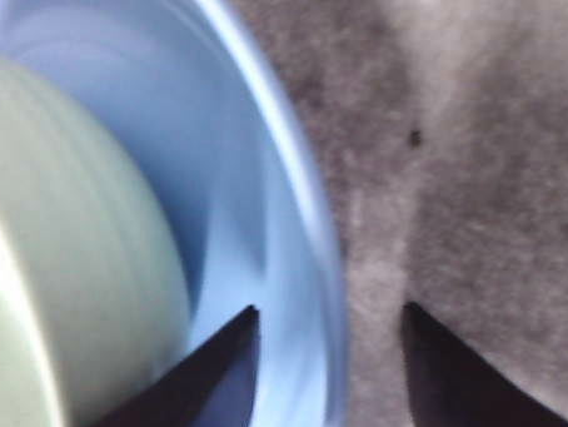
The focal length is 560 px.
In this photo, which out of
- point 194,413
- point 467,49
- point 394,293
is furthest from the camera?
point 394,293

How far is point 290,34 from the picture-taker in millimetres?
123

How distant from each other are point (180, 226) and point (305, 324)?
4.0 centimetres

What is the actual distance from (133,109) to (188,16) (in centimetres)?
3.0

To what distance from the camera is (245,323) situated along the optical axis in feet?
0.371

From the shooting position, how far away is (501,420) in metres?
0.076

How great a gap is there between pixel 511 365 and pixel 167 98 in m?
0.097

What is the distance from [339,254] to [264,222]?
0.019m

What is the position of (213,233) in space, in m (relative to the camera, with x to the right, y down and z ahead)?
(-0.017, 0.005, 0.139)

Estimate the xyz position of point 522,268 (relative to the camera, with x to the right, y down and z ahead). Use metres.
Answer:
(0.046, 0.011, 0.107)

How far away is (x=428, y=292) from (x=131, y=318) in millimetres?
60

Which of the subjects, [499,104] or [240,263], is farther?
[240,263]

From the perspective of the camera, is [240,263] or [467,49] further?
[240,263]

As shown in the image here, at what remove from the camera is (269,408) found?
0.144m

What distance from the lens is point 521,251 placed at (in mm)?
107

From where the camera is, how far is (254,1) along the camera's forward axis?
0.414 ft

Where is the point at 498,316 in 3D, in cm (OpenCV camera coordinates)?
(4.3, 2.1, 11.2)

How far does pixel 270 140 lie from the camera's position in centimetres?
12.1

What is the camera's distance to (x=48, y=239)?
0.089 meters

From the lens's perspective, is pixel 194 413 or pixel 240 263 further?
pixel 240 263

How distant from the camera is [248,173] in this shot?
12.9 cm

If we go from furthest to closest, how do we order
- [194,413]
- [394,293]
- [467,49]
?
[394,293], [467,49], [194,413]
